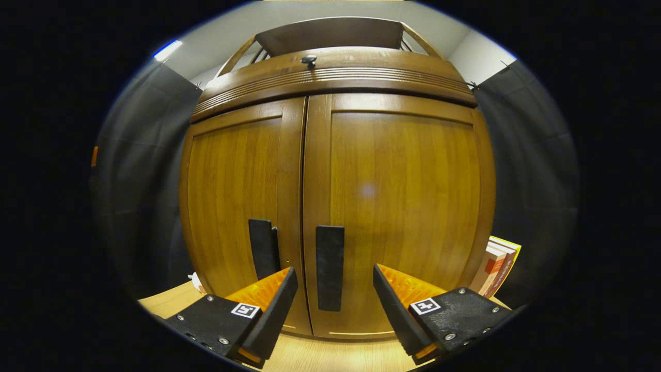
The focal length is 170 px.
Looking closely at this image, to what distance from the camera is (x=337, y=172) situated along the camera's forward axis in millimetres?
200

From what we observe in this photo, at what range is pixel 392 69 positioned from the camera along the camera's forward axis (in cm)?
18.4

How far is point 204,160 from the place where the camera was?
232 millimetres

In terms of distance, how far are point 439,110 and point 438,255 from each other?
23.1 centimetres

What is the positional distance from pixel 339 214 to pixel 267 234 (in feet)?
0.307

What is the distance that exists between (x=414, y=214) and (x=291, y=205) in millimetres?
159

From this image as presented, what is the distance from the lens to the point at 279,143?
212 mm

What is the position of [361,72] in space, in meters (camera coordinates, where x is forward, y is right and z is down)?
(0.190, 0.045, -0.205)

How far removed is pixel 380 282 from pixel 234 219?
229 mm

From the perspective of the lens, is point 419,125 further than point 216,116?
No

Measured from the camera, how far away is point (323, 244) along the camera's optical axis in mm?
177

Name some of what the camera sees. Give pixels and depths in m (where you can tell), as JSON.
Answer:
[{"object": "light wood table", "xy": [320, 356]}, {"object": "wooden shoe cabinet", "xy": [335, 206], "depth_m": 0.201}]

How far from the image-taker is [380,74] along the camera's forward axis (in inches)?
7.32

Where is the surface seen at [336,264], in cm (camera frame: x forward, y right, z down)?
(17.5, 0.6, 9.8)

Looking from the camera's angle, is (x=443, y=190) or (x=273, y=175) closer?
(x=443, y=190)

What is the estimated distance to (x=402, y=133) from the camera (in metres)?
0.186

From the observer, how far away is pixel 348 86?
19.1 centimetres

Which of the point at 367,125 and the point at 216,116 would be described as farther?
the point at 216,116
